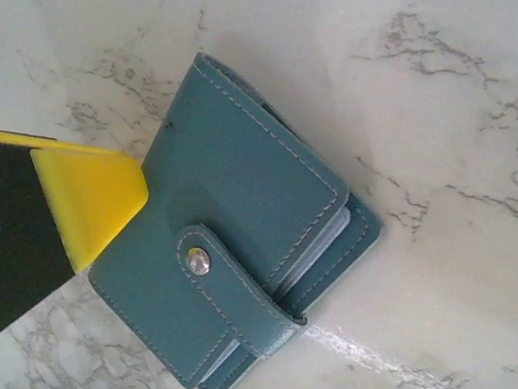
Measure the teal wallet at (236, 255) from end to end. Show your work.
True span ≈ 7.9 cm
Edge pixels: (143, 162), (304, 324)
Apparent span = √((304 - 143)² + (324 - 162)²) = 228 px
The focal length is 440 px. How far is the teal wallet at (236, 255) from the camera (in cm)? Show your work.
Distance = focal length · true span / apparent span = 440 · 7.9 / 228 = 15.2 cm
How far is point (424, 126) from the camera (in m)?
0.117
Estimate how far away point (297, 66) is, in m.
0.135
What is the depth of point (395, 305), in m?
0.131
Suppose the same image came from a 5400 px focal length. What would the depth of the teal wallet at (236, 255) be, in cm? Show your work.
Distance = focal length · true span / apparent span = 5400 · 7.9 / 228 = 187.1 cm
